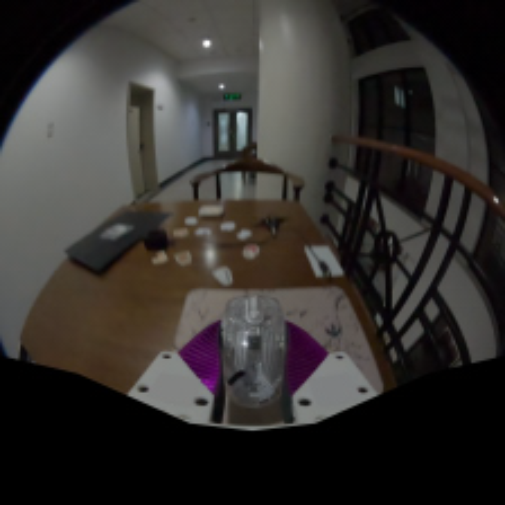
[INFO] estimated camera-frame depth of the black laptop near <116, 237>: 44.4 centimetres
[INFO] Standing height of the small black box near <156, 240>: 3.1 centimetres
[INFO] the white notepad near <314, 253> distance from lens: 41.9 centimetres
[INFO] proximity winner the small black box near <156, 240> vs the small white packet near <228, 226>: the small black box
